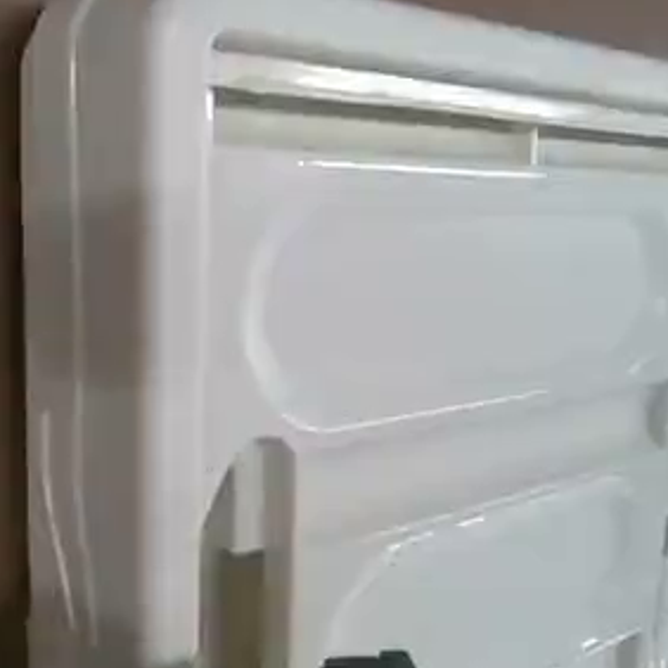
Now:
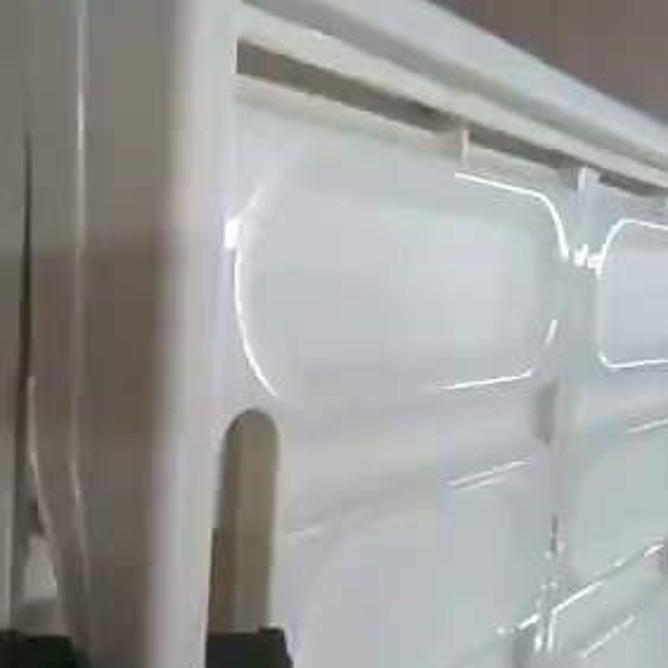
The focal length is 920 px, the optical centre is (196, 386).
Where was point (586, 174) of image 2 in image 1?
out of view
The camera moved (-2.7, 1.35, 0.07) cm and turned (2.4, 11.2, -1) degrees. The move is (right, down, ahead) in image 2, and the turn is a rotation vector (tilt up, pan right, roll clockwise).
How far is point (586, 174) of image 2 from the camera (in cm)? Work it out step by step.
Match in image 1: out of view, so can't triangulate
Depth by eye ~ 30.2 cm
